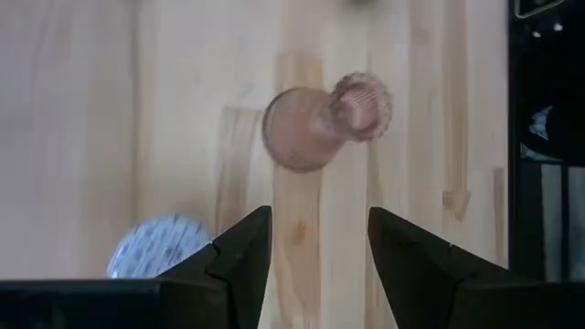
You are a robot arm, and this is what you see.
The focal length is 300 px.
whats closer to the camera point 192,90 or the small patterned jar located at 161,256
The small patterned jar located at 161,256
